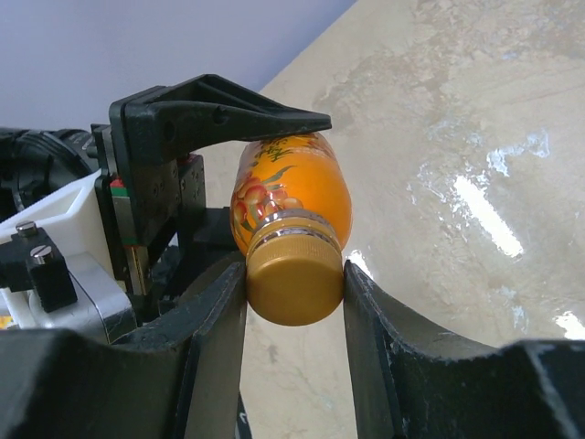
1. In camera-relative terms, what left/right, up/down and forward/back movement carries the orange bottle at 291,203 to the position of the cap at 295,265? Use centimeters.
right: 0.2 cm / down: 2.4 cm / back: 2.7 cm
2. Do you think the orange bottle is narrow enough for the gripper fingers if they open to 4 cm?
no
